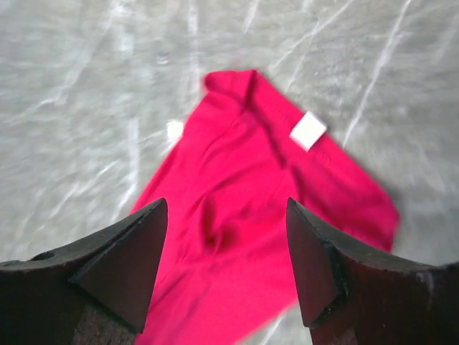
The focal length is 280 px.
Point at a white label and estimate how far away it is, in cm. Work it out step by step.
Pixel: (310, 129)
Opposite edges: (297, 143), (318, 119)
Size in pixels = √((318 − 297)² + (143 − 119)²) = 32 px
Actual size ≈ 3.1 cm
Depth = focal length × actual size / size in pixels = 280 × 3.1 / 32 = 27.1 cm
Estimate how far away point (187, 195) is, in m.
0.35
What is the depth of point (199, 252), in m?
0.33
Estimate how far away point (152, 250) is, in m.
0.12
